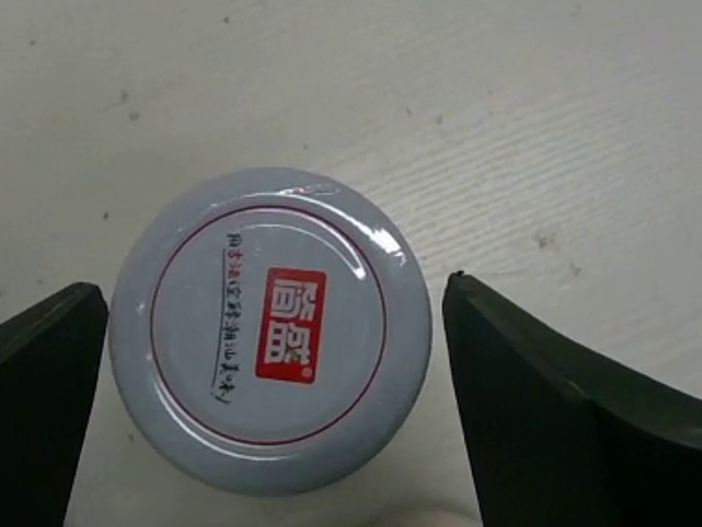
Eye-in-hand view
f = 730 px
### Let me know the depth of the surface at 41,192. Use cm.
It's 23.8 centimetres away.

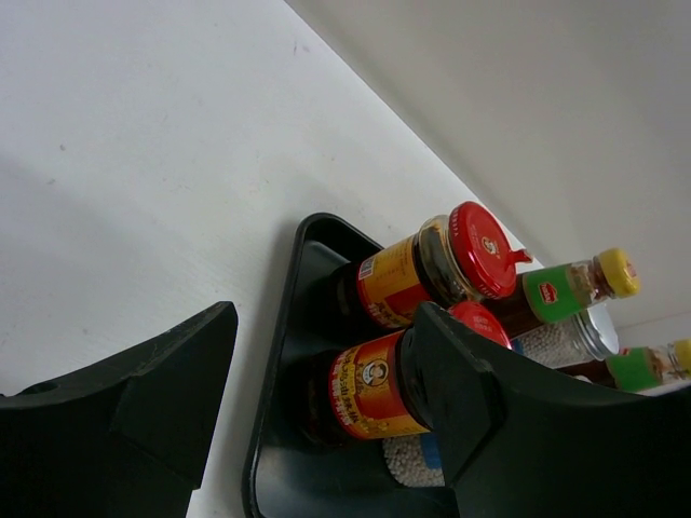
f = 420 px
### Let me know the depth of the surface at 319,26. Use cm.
It's 51.9 centimetres away.

